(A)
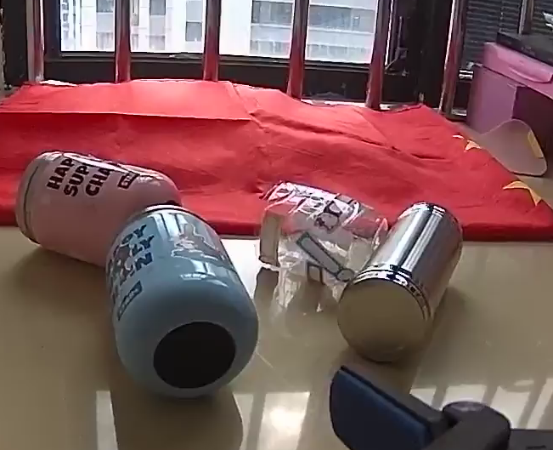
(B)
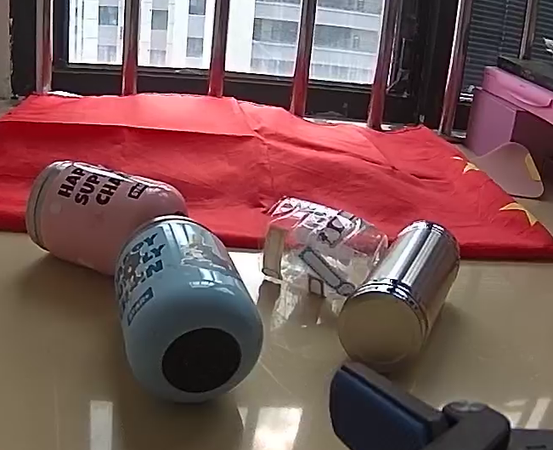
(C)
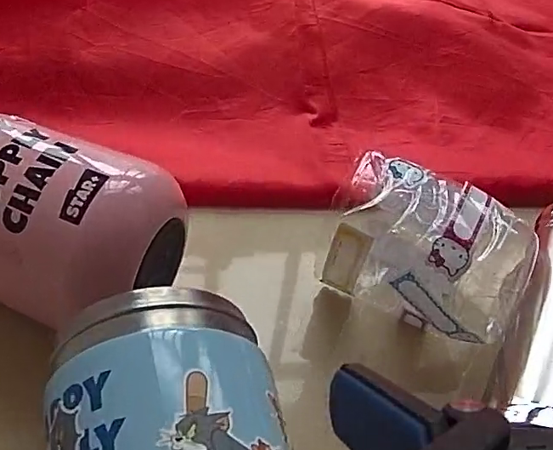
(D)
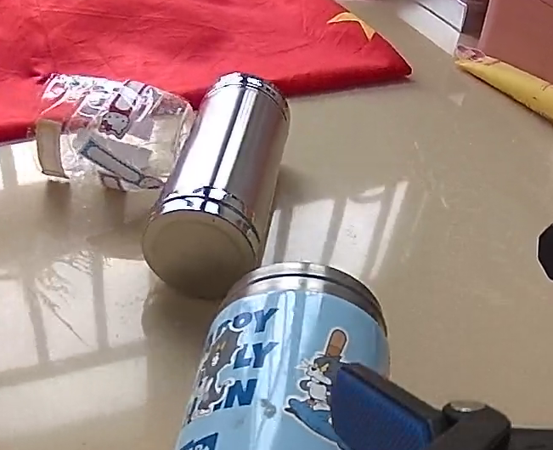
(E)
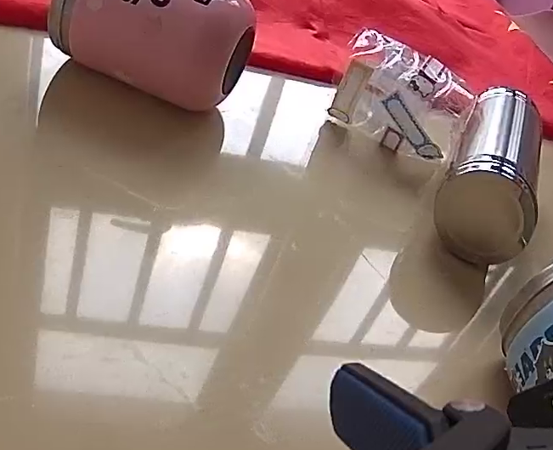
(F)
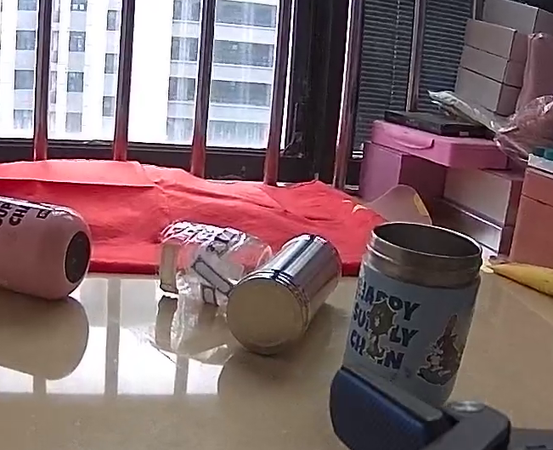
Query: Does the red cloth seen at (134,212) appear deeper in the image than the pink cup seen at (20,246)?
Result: Yes.
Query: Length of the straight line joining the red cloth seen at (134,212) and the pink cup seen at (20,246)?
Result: 25.1 centimeters.
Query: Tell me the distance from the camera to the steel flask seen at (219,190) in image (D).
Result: 32.1 centimeters.
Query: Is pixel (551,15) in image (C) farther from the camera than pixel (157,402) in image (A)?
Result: Yes.
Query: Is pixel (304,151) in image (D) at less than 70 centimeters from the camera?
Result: Yes.
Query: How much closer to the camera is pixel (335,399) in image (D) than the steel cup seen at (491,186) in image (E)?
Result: 19.8 centimeters.
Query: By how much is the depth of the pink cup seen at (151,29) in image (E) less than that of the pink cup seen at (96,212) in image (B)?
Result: 11.2 centimeters.
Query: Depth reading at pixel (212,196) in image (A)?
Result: 60.9 centimeters.
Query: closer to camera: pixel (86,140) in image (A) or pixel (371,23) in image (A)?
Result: Pixel (86,140) in image (A).
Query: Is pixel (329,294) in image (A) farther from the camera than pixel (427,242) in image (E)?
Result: Yes.
